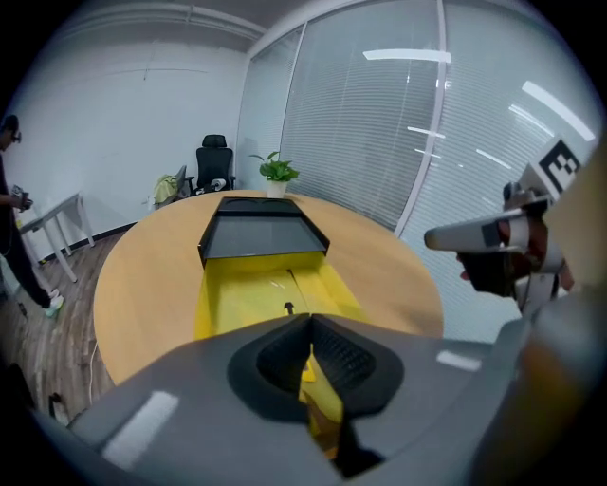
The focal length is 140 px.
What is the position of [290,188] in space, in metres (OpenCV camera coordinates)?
(-0.128, -0.454, 1.163)

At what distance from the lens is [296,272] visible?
0.263 meters

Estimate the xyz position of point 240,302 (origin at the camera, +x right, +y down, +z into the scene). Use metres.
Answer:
(-0.095, 0.088, 0.189)

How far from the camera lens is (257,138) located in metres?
1.300

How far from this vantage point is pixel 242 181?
5.836 ft

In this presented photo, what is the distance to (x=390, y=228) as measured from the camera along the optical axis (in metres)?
0.705

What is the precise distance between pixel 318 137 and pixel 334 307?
40.69 inches

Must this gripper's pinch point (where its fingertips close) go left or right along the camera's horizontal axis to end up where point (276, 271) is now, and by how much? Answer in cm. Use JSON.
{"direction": "left", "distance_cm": 6.2}

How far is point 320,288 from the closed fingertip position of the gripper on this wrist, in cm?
13.4

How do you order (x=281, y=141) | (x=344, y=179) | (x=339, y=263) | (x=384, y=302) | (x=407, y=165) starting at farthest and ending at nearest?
1. (x=281, y=141)
2. (x=344, y=179)
3. (x=407, y=165)
4. (x=339, y=263)
5. (x=384, y=302)

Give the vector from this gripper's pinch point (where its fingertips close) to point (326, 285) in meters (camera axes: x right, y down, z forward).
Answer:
(0.028, 0.022, 0.130)

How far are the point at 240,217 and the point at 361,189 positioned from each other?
0.701m

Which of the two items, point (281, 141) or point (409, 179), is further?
point (281, 141)

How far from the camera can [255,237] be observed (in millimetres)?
248

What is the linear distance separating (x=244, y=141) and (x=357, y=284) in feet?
6.679

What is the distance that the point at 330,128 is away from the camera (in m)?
0.765

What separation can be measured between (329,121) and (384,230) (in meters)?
0.759

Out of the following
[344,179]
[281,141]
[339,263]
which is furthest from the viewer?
[281,141]

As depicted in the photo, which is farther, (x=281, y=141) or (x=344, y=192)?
(x=281, y=141)

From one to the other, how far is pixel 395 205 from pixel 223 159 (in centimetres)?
213.5

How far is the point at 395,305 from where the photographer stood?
239 mm

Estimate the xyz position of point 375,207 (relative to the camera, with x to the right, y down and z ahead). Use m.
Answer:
(0.384, -0.192, 0.737)

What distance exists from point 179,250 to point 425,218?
3.017ft

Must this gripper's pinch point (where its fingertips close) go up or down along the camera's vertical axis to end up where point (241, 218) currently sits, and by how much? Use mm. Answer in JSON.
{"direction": "up", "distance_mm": 105}

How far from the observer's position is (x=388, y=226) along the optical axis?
2.333 feet

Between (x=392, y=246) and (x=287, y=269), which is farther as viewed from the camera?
(x=392, y=246)

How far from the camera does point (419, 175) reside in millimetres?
512
